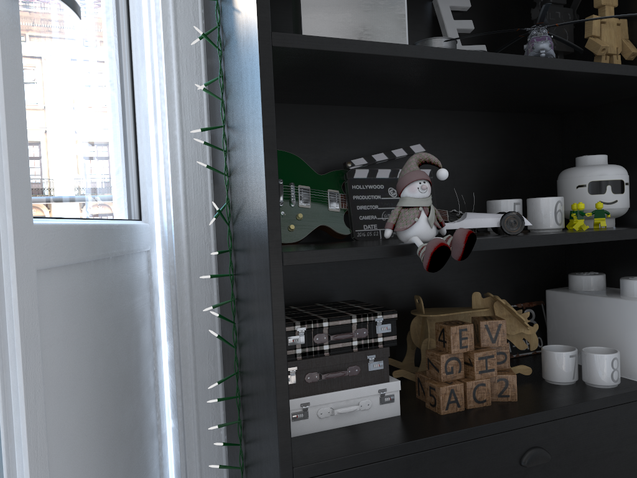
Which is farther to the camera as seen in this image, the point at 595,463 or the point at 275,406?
the point at 595,463

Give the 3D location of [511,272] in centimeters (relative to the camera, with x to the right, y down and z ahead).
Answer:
(47, 7, 134)

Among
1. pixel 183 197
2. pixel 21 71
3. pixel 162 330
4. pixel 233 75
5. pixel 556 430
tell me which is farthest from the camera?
pixel 162 330

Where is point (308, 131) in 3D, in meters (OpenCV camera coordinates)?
(-0.02, -0.23, 1.13)

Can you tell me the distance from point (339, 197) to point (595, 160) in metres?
0.55

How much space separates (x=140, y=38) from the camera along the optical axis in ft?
3.76

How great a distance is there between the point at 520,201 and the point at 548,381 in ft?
1.20

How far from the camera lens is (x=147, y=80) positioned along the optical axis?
1193 mm

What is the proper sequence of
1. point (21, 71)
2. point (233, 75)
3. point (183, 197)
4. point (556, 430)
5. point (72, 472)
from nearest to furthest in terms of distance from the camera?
point (21, 71)
point (72, 472)
point (233, 75)
point (556, 430)
point (183, 197)

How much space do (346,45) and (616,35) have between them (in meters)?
0.73

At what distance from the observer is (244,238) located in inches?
34.2

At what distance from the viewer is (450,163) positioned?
4.16ft

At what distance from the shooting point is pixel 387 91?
105 centimetres

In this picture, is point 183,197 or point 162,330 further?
point 162,330

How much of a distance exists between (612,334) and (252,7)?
94 centimetres

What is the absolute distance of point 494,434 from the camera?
909 mm

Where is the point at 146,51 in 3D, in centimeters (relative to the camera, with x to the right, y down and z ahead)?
(-37, -41, 119)

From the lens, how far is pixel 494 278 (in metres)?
1.32

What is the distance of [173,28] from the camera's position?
1052 millimetres

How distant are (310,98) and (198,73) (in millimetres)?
223

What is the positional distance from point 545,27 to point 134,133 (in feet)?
2.76

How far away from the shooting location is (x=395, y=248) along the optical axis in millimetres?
831

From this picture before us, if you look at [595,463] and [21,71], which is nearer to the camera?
[21,71]
